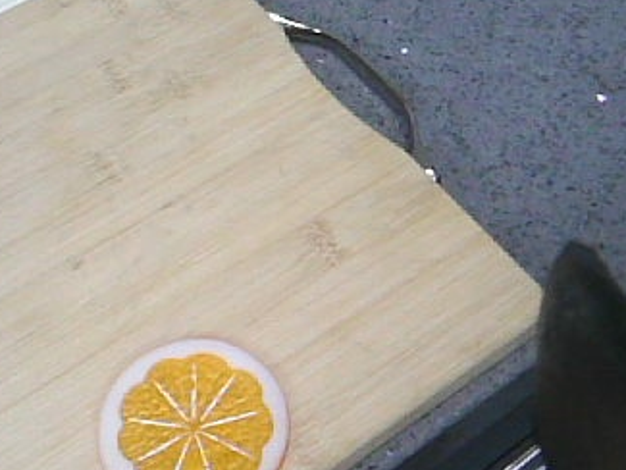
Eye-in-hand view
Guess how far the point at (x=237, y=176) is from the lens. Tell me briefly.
The point at (x=237, y=176) is at a depth of 34.7 cm.

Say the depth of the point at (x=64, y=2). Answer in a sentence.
Seen from the camera, the point at (x=64, y=2) lies at a depth of 39.6 cm.

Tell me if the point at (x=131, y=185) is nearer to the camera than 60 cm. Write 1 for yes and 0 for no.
1

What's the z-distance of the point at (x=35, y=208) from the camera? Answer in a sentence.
The distance from the camera to the point at (x=35, y=208) is 34.0 cm.

